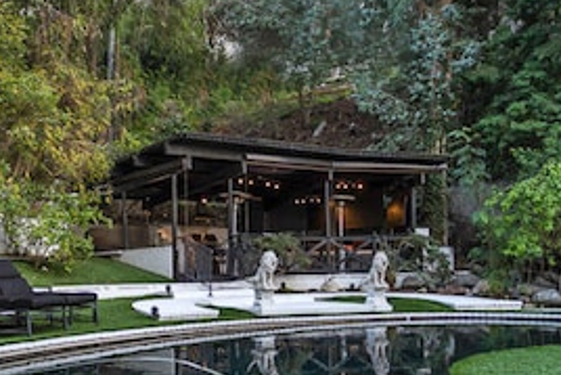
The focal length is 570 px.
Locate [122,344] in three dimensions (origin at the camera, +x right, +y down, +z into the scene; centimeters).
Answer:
(-192, 190, 658)

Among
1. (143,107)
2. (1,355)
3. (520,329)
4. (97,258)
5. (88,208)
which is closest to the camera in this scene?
(1,355)

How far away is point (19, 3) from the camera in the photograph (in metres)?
13.7

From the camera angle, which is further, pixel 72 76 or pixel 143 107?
pixel 143 107

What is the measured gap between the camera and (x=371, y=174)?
16854 millimetres

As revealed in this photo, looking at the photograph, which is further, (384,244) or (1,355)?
(384,244)

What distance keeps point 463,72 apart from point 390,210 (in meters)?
4.99

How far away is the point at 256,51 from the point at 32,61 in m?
13.0

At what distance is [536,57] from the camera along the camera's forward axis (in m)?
17.3

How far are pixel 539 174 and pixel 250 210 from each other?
10575mm

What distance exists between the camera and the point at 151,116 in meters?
19.5

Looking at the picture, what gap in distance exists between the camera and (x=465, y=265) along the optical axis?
17166mm

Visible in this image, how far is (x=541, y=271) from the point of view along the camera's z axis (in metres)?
13.3

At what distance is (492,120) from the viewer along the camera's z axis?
1717 centimetres

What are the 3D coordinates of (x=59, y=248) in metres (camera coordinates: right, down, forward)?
(-4.71, 1.32, 11.72)

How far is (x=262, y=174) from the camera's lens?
1621 centimetres

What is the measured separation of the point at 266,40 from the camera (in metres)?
25.1

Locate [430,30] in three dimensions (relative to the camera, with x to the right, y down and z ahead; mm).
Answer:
(4442, -4616, 18331)

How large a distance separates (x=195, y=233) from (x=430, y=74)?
940 cm

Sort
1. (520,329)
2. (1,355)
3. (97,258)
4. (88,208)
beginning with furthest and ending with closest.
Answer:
(97,258) > (88,208) > (520,329) > (1,355)

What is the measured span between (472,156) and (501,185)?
1.24m

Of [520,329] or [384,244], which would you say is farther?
[384,244]

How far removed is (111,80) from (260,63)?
1072cm
